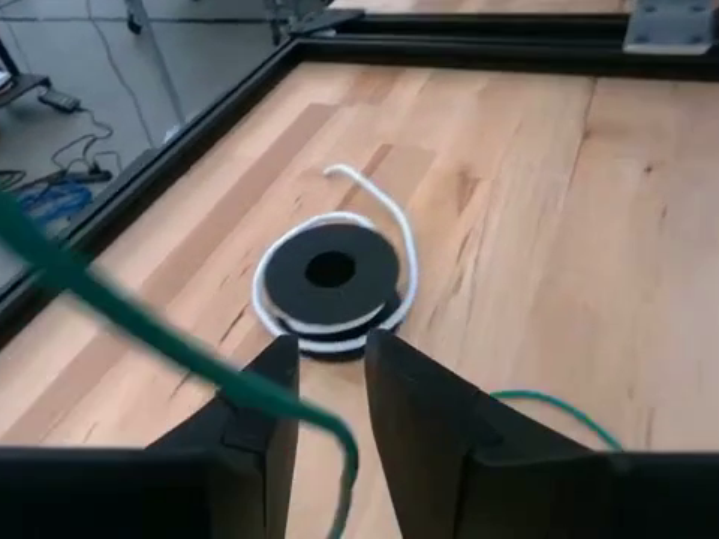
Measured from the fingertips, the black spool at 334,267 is 144 mm away.
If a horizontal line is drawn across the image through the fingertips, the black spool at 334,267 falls above it.
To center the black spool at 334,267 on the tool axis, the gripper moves 12 mm right and 27 mm down.
